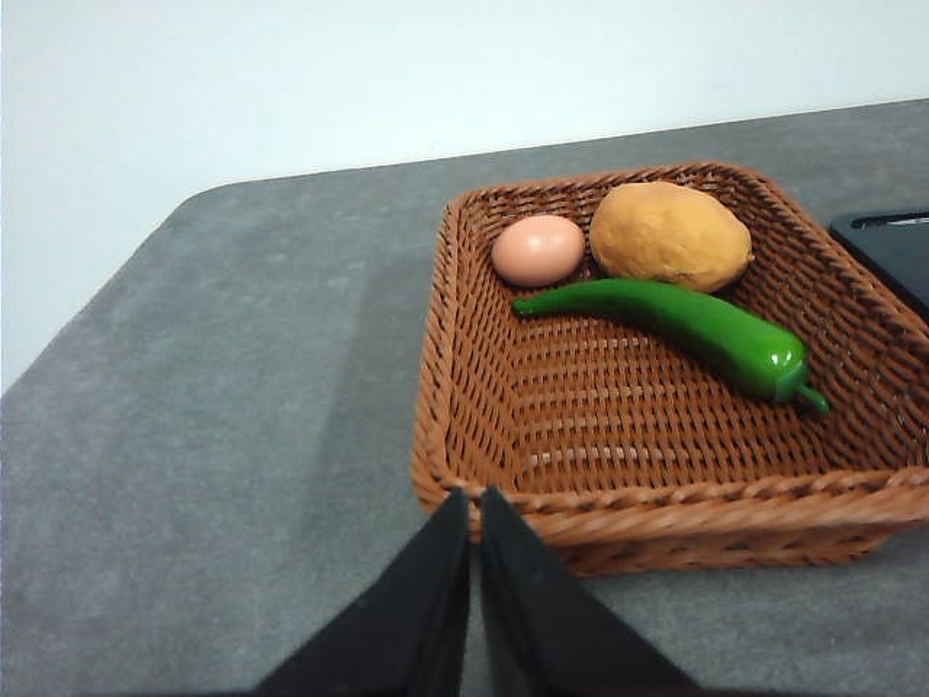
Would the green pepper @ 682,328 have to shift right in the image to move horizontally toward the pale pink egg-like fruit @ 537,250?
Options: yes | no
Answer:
no
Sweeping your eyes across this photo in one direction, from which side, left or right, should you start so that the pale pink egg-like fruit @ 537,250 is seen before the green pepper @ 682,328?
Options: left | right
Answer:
left
